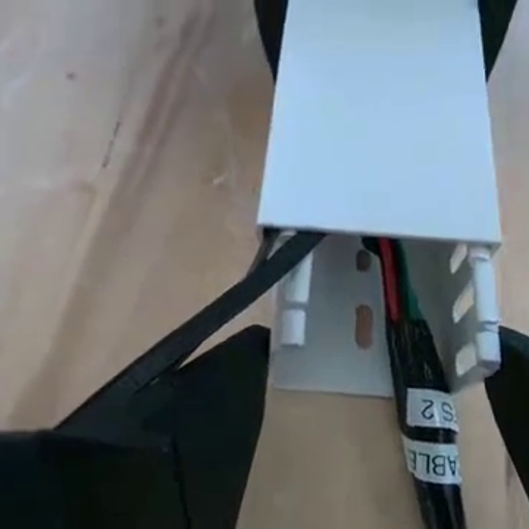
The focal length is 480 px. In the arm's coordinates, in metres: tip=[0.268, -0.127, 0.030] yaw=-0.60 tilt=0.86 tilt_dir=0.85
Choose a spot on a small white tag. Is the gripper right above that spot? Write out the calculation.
Small white tag: pixel (429, 412)
Going straight down, the gripper lands at: (338, 400)
Error right in the image ≈ 0.019 m
Error up in the image ≈ -0.009 m
Image right, in the arm's axes = (cos(yaw), sin(yaw)) = (cos(-0.60), sin(-0.60)) = (0.825, -0.565)
Image up, in the arm's axes = (-sin(yaw), cos(yaw)) = (0.565, 0.825)
Move = error right × image right + error up × image up = 0.019 × (0.825, -0.565) + (-0.009) × (0.565, 0.825) = (0.011, -0.018) m
Goal = tip + move = (0.268, -0.127) + (0.011, -0.018) = (0.279, -0.145) m
Distance to move = √(0.011² + (-0.018)²) = 0.021 m
Lined up (within 0.02 m)? 0.021 ≥ 0.02, so no
